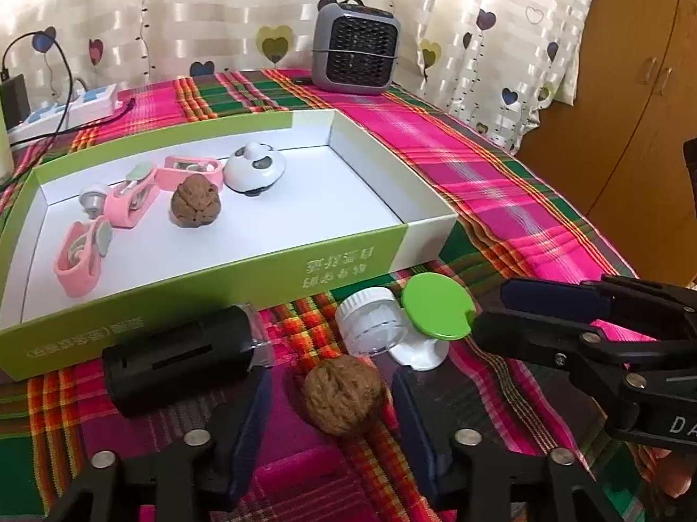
### Suppose the image is rotated 180 degrees. Which of the white domed gadget or the wrinkled brown walnut would end up nearer the bottom edge?
the white domed gadget

### To tow the shallow green-and-white cardboard box at (204,297) closer to the centre of the photo, which side of it should the rope be tied to, right or left?
right

### Starting a slow downward pan at the top of the picture, which would a viewer see before the other: the white domed gadget or the wrinkled brown walnut?
the white domed gadget

### Leaving out the nearer of the white domed gadget and the wrinkled brown walnut to the camera, is the wrinkled brown walnut the one left?
no

